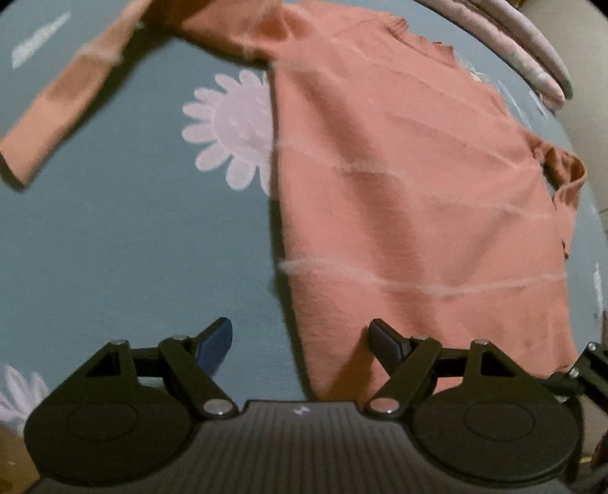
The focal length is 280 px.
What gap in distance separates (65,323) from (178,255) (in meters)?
0.087

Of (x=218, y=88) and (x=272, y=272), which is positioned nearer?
(x=272, y=272)

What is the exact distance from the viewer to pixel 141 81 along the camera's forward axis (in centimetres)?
18.1

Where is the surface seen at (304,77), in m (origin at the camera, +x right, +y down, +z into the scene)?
(0.000, -0.147, 0.201)

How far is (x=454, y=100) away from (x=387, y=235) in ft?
0.813

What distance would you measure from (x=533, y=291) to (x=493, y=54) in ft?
2.580

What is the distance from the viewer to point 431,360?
0.275 ft

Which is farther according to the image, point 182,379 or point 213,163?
point 213,163

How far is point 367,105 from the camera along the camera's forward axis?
0.221 metres

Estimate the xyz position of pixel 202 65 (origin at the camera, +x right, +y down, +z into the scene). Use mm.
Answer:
(-92, -174, 204)

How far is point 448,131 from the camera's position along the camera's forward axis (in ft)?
0.851

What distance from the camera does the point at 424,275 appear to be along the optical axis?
0.649 ft

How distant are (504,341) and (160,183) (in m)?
0.318

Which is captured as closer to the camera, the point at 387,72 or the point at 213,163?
the point at 213,163

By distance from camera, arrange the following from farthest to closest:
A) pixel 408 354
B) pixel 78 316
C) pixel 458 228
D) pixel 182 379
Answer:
pixel 458 228 > pixel 78 316 > pixel 408 354 > pixel 182 379

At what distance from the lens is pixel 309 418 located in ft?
0.184

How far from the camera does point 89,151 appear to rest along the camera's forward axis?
0.153 m

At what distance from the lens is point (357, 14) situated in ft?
0.914

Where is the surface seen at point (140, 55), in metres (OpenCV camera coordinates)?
(-0.157, -0.193, 0.187)

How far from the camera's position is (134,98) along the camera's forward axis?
0.575 feet

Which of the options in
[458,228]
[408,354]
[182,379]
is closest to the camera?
[182,379]

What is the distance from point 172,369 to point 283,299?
9.9 cm

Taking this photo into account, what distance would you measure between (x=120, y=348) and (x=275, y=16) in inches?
11.44
